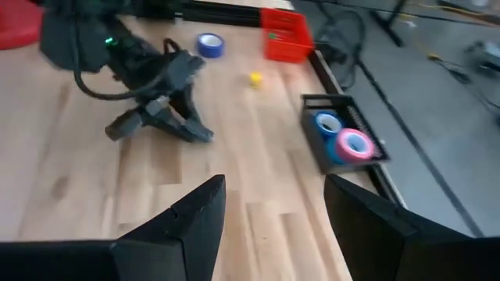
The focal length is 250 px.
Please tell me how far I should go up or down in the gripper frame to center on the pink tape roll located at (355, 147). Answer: For the arm to point straight at the pink tape roll located at (355, 147), its up/down shift in the tool frame is 10.9 cm down.
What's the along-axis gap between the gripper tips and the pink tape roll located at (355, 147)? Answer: Along the tool axis, the pink tape roll located at (355, 147) sits beyond the tool tip by 30.7 cm.
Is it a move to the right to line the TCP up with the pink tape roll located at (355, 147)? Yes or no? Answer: yes
